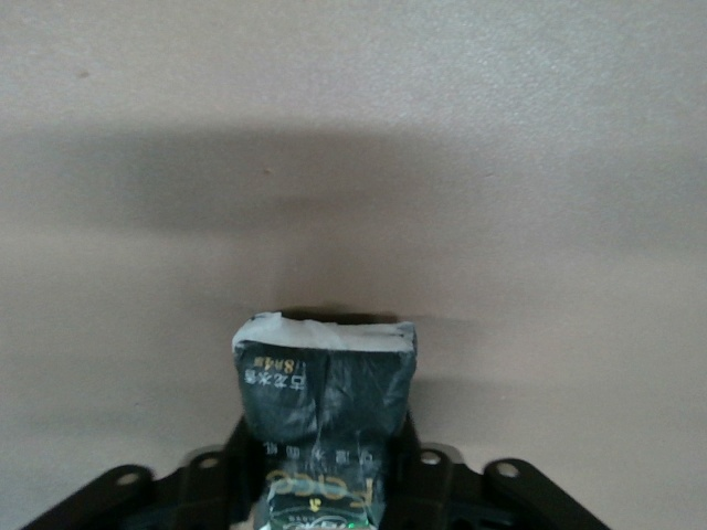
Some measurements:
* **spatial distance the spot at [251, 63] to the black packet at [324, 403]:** 9.9 cm
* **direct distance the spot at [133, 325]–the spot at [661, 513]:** 21.8 cm
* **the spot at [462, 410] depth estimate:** 15.8 cm
